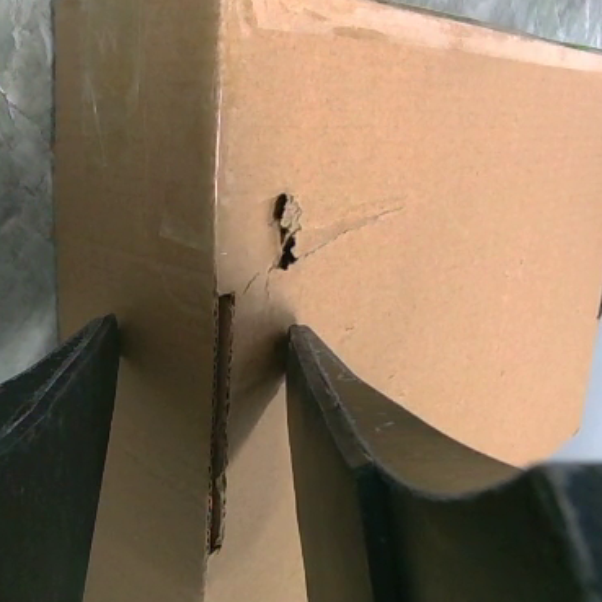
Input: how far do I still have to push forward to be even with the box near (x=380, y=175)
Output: 37 millimetres
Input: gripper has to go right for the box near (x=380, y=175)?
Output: yes
